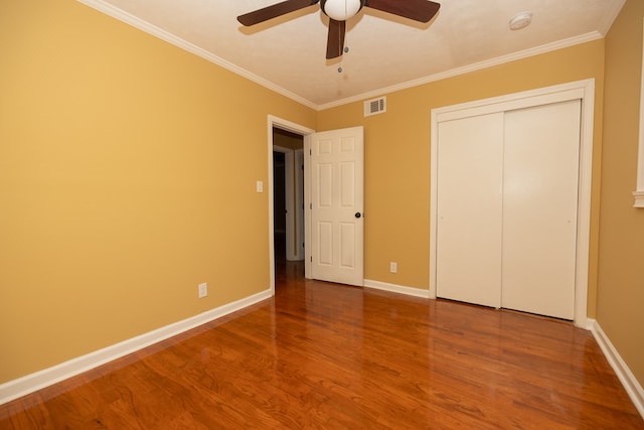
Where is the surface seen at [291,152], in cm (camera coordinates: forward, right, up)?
(508, -57, 115)

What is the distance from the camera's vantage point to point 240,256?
9.66 feet

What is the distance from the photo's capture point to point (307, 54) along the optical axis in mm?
2592

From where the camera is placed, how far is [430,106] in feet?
10.1

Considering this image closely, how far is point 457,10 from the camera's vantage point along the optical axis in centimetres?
200

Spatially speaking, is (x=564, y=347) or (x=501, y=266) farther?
(x=501, y=266)

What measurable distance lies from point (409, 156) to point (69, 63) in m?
3.05

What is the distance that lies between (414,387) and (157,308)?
2.01 m

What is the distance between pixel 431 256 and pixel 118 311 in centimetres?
296

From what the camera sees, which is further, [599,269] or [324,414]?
[599,269]

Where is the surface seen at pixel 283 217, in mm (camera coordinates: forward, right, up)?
(8836, -1244, -65)

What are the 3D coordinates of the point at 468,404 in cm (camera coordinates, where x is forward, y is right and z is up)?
(151, 80, -104)

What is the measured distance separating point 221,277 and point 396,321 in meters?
1.75

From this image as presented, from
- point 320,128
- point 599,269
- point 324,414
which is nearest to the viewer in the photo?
point 324,414

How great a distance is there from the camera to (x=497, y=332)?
233cm

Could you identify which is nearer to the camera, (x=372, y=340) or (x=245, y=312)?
(x=372, y=340)

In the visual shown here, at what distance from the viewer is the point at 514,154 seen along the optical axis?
105 inches

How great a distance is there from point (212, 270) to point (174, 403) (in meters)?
1.26

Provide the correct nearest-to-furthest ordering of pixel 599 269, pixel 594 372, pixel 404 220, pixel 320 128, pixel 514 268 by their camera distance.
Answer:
pixel 594 372 → pixel 599 269 → pixel 514 268 → pixel 404 220 → pixel 320 128

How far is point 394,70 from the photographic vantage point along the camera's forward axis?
2918 millimetres

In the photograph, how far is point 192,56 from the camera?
8.07 ft

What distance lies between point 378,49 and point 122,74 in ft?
6.88

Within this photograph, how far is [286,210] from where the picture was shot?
206 inches
